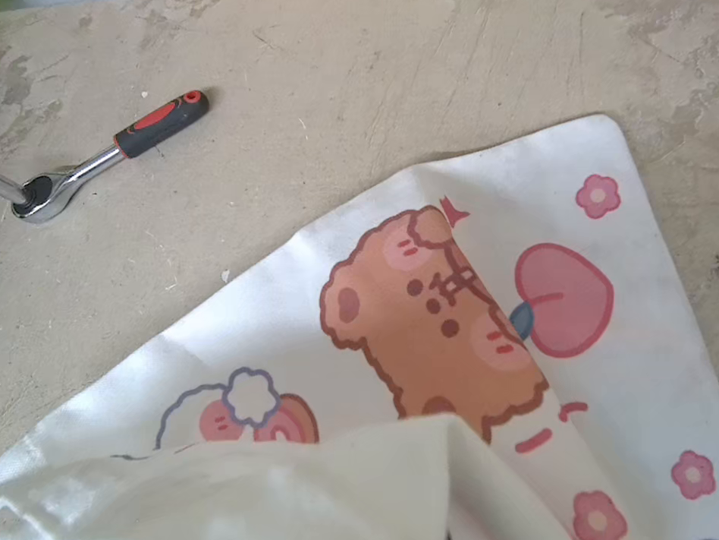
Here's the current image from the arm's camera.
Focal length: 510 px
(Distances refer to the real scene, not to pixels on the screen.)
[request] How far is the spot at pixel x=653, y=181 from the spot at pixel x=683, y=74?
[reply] 6.9cm
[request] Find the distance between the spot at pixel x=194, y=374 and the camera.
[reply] 26.6cm
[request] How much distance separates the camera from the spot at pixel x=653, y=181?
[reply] 26.7cm
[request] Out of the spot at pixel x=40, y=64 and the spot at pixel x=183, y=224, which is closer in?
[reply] the spot at pixel x=183, y=224
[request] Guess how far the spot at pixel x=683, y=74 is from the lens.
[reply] 28.1cm
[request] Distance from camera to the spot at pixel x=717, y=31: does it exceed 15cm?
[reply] yes
